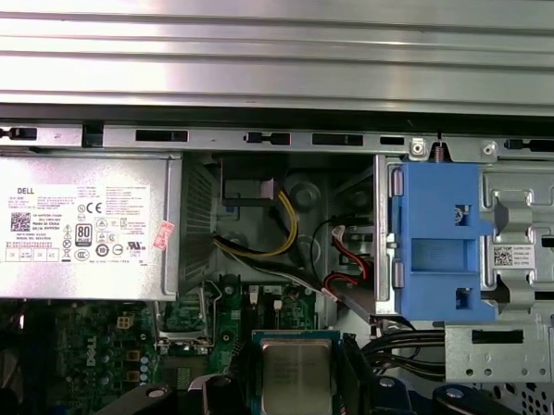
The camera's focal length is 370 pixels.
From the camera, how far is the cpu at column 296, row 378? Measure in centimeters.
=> Around 14.8 centimeters.
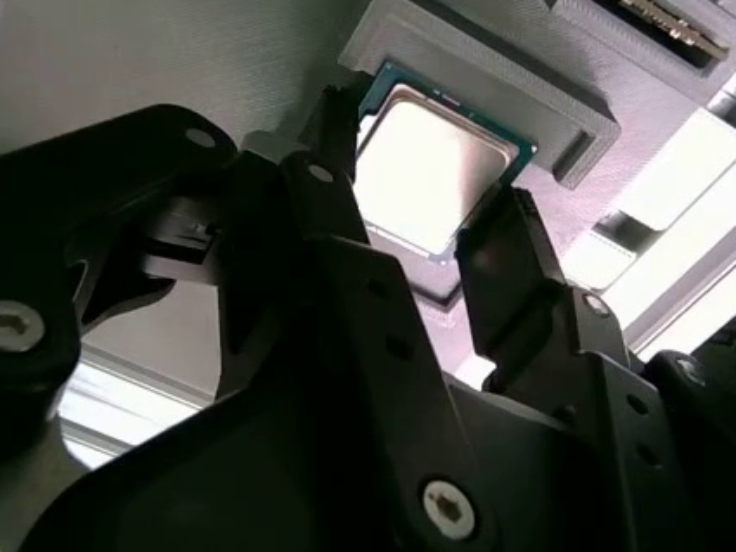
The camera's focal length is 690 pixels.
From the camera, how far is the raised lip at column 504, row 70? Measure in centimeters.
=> Around 13.2 centimeters.
